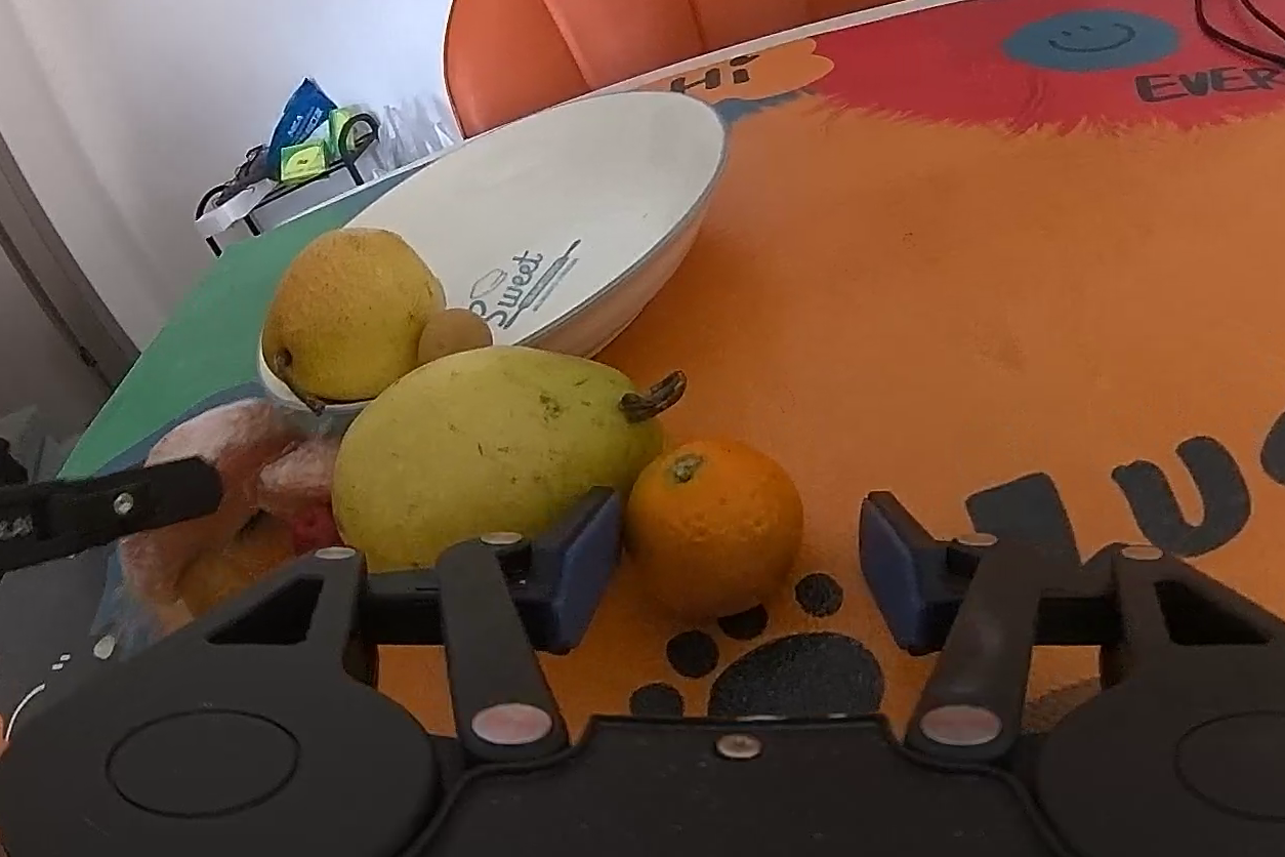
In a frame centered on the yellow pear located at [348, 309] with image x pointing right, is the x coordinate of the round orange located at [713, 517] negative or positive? Positive
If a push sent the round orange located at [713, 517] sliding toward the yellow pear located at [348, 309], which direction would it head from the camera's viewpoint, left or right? Left
